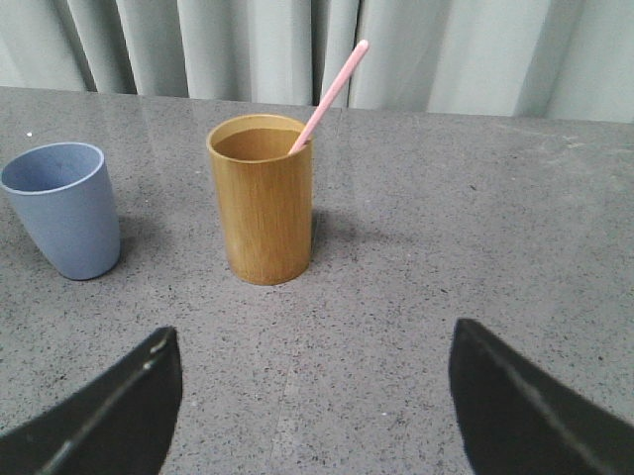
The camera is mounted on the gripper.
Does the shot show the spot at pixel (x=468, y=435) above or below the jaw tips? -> below
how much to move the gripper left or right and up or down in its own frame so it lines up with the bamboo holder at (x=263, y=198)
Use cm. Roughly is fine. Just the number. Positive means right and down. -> [-4, 4]
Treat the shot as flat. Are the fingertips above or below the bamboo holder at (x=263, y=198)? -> below
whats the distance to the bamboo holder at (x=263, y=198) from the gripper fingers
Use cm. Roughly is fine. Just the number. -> 26
